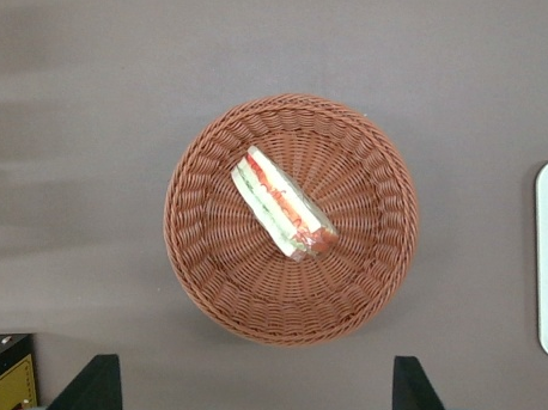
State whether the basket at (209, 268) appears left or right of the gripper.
left
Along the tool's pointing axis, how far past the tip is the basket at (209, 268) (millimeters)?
401
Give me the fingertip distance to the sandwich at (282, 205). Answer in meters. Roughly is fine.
0.32
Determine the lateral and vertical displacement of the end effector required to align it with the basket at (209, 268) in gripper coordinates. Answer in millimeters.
91 left and 82 down
